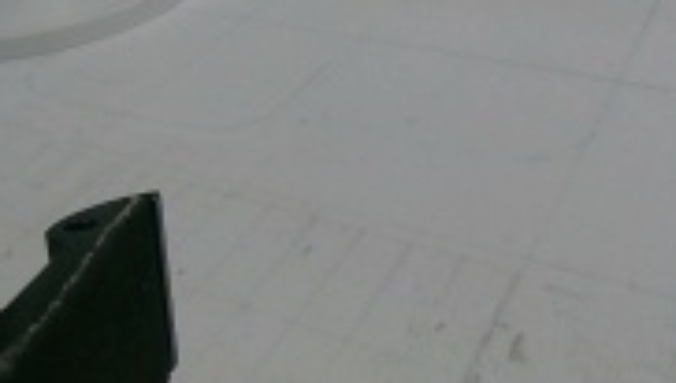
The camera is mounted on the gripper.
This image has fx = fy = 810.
Depth to the spot at (633,306), please. -> 25.0 centimetres
Give the depth of the spot at (313,303) relative to the camera. -> 26.7 centimetres
So how far away from us is the spot at (61,42) in this picture? -> 43.4 centimetres
